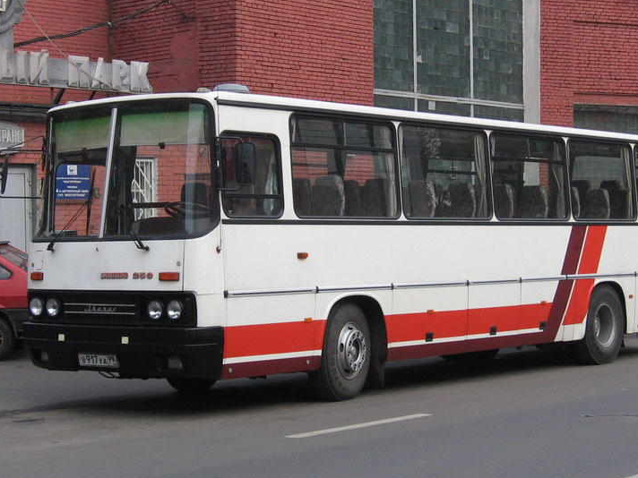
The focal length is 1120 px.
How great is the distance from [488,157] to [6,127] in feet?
30.6

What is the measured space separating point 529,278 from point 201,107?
5.29 metres

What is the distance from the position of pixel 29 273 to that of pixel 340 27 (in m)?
11.6

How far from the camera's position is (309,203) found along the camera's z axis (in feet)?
35.3

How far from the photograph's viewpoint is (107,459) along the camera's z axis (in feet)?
26.9

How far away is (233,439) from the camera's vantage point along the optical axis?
8995 millimetres

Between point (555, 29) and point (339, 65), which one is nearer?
point (339, 65)

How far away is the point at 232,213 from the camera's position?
9.98m

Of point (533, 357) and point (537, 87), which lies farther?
point (537, 87)

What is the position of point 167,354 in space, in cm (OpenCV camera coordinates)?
(-131, 100, 974)

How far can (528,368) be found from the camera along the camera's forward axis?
14.5m

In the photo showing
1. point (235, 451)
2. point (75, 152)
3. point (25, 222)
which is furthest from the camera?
point (25, 222)

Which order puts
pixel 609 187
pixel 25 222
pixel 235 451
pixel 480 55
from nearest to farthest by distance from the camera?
pixel 235 451 < pixel 609 187 < pixel 25 222 < pixel 480 55

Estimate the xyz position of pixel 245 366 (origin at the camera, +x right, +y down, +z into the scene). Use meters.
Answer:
(-0.65, 1.15, 10.08)

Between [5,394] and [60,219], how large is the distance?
256cm

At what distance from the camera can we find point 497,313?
1305 cm

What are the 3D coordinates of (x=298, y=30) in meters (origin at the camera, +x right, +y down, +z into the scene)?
(-0.37, -3.78, 20.21)

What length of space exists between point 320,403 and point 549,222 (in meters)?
4.36

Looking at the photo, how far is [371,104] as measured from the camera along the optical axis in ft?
70.4

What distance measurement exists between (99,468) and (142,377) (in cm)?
231

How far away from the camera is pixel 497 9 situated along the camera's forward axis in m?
24.4

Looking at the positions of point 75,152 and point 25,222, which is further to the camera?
point 25,222

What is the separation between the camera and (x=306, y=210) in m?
10.7
